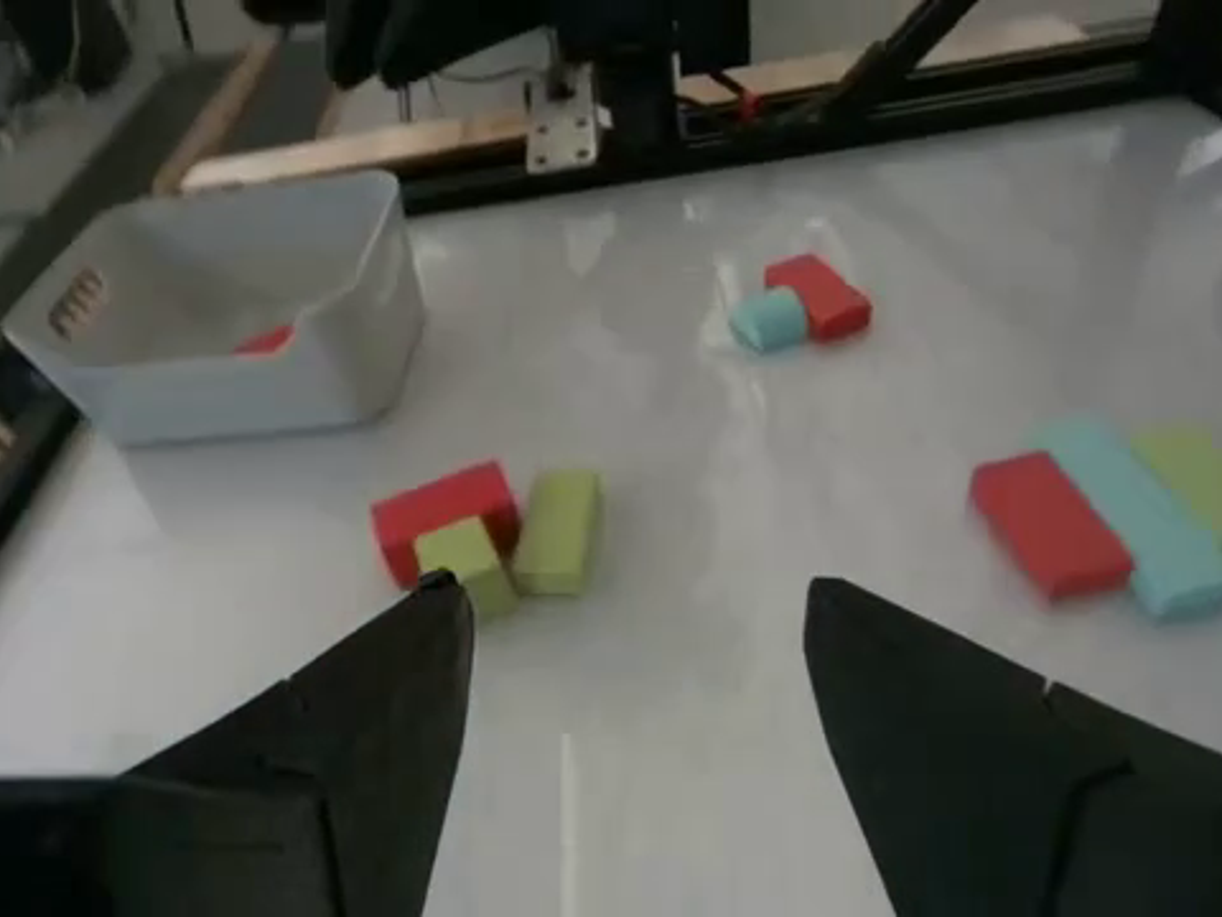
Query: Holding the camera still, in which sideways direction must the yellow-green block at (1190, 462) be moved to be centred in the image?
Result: left
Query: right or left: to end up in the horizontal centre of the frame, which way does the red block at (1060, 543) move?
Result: left
